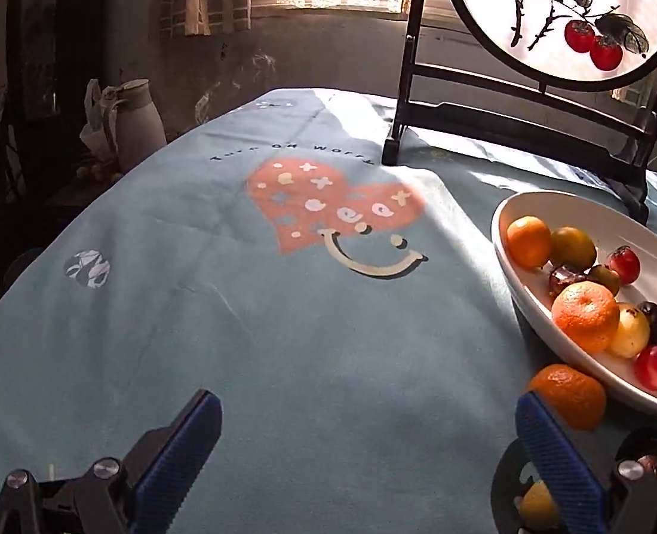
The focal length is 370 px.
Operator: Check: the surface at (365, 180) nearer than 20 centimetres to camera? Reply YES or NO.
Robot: NO
